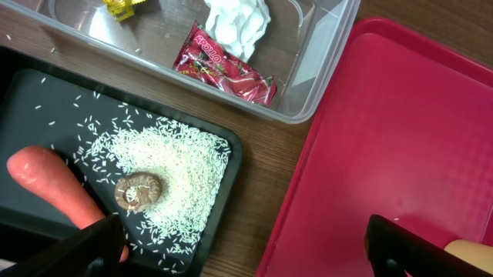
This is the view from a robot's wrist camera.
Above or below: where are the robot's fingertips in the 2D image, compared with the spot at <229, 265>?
Above
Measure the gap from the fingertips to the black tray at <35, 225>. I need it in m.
Roughly 0.287 metres
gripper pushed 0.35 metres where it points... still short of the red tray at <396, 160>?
No
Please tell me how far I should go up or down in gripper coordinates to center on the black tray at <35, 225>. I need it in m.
0.127 metres down
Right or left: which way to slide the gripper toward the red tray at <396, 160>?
Right
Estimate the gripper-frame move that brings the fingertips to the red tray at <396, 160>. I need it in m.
0.194 metres right, 0.094 metres down, 0.206 metres forward
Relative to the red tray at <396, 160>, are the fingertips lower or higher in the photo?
Lower
